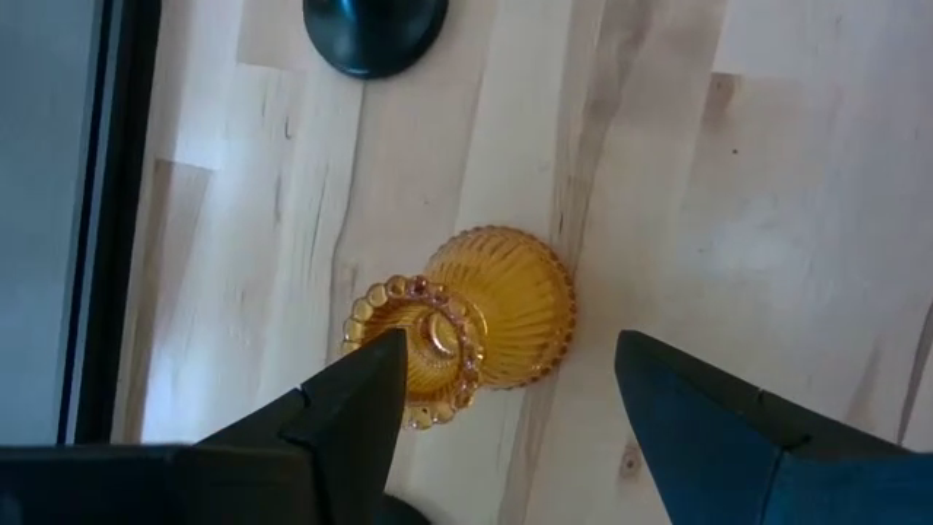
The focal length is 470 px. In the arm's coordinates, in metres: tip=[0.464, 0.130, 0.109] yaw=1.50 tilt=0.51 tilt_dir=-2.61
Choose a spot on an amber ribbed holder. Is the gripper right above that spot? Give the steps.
Amber ribbed holder: pixel (500, 349)
Spot straight below the gripper: (556, 329)
Offset right in the picture ≈ -0.017 m
Offset up in the picture ≈ -0.006 m
Picture right, in the arm's axes = (cos(yaw), sin(yaw)) = (cos(1.50), sin(1.50)) = (0.071, 0.997)
Picture up, in the arm's axes = (-sin(yaw), cos(yaw)) = (-0.997, 0.071)
Move = offset right × picture right + offset up × picture up = -0.017 × (0.071, 0.997) + (-0.006) × (-0.997, 0.071) = (0.005, -0.017) m
New position = tip + move = (0.464, 0.130) + (0.005, -0.017) = (0.469, 0.113) m
Length of the move = √(0.005² + (-0.017)²) = 0.018 m
Lined up (within 0.02 m)? 0.018 < 0.02, so yes
